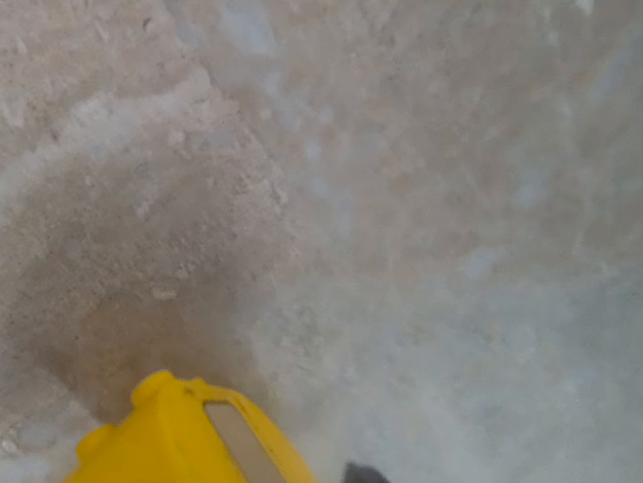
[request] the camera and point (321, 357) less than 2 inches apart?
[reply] no
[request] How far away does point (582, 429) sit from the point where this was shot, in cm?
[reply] about 17.5 centimeters
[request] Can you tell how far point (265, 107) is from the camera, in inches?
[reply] about 4.1 inches
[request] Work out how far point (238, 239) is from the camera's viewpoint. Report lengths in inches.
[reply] about 4.4 inches
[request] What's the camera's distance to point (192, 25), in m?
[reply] about 0.092 meters
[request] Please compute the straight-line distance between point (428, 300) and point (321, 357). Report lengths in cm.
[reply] about 2.7 centimeters
